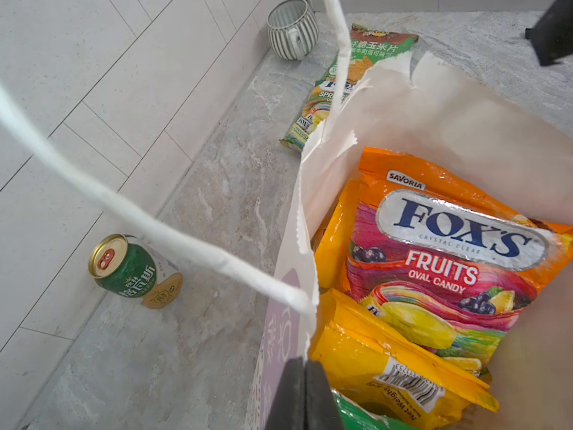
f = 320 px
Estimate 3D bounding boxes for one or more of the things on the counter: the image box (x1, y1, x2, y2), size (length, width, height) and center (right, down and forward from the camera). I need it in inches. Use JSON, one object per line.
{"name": "green can", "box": [88, 234, 182, 308], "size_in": [2.3, 2.3, 4.6], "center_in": [-7.4, 2.9, 17.5]}

